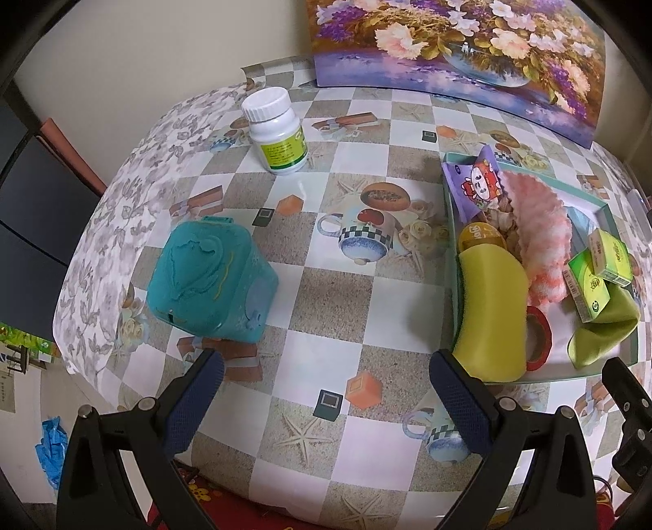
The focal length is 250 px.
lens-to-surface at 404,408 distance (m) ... 0.18
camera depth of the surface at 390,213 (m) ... 0.24
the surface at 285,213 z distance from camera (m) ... 0.26
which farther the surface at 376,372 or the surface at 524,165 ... surface at 524,165
